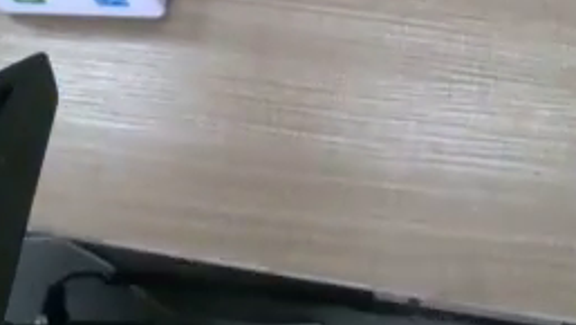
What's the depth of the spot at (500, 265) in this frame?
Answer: 0.343 meters.
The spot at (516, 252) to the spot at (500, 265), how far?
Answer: 0.010 meters.
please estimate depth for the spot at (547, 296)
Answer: 0.339 meters.
